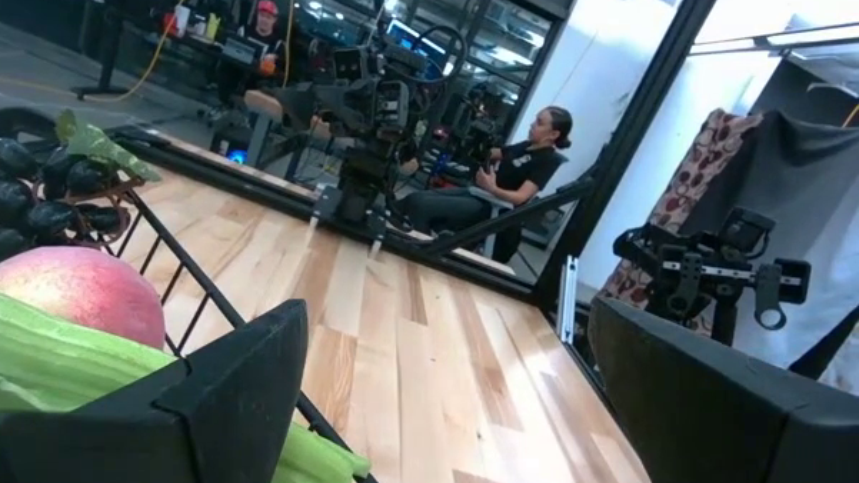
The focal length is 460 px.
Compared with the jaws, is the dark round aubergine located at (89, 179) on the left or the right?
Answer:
Left.
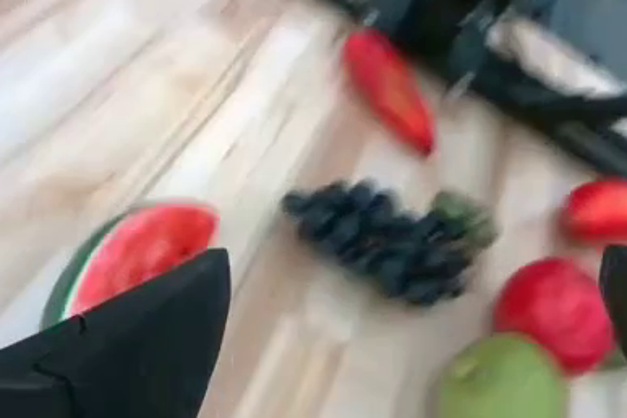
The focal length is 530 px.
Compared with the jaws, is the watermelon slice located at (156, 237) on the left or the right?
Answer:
Left.
